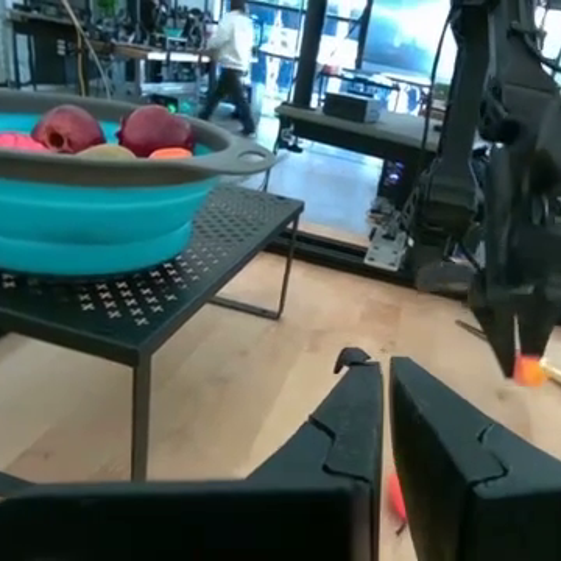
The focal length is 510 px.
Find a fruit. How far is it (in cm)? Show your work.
Pixel: (69, 133)
Endpoints: (38, 140), (95, 119)
Size in the image = sqrt((95 - 38)^2 + (140 - 119)^2) = 61 px
Real size: about 4.0 cm
Distance from the camera = focal length * real size / size in the image = 510 * 4.0 / 61 = 33.4 cm
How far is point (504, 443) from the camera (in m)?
0.067
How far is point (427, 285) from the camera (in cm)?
44.0
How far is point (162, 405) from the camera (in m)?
0.407
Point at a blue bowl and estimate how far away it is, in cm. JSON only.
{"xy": [44, 212], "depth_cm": 24.0}
